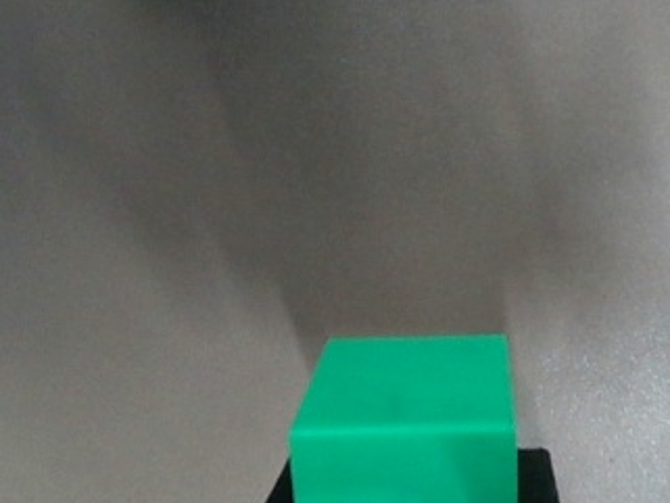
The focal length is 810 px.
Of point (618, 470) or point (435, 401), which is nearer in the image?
point (435, 401)

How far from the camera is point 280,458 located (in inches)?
8.31

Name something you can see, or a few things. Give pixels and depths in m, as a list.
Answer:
- green cube (408, 499): 0.126 m

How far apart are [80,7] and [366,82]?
0.235ft

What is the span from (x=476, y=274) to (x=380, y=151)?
3.7 cm

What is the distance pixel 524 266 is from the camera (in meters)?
0.19

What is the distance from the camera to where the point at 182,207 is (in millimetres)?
205

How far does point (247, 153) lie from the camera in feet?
0.65

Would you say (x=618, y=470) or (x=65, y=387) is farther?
(x=65, y=387)

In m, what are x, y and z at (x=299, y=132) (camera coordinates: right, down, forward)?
(-0.008, -0.028, 0.194)

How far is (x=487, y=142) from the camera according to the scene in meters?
0.18

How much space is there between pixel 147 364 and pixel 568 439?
106 millimetres

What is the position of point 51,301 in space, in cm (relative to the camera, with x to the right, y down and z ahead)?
(-7.0, 1.2, 21.9)

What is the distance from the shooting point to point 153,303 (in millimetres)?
212

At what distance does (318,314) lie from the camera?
201 millimetres

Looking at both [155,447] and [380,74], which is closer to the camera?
[380,74]

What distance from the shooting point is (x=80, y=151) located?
20.9 cm
